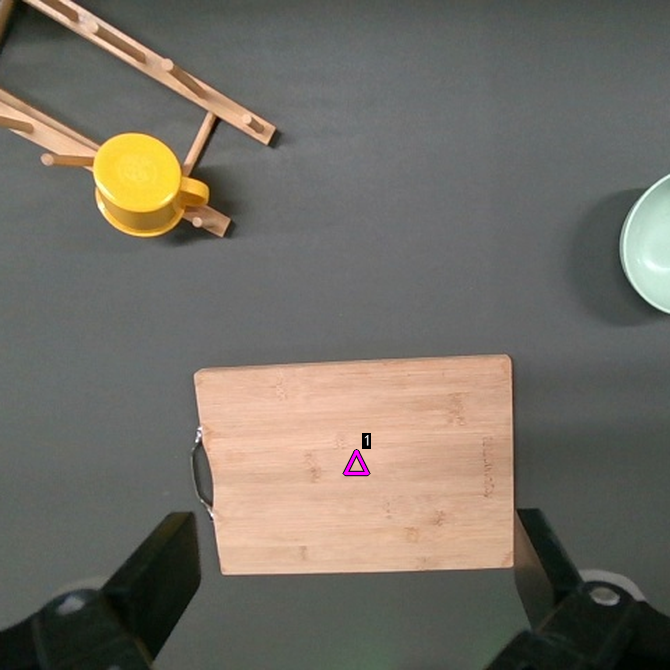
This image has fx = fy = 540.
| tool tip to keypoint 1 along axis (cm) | 41 |
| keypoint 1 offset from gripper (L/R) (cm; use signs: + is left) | 3 |
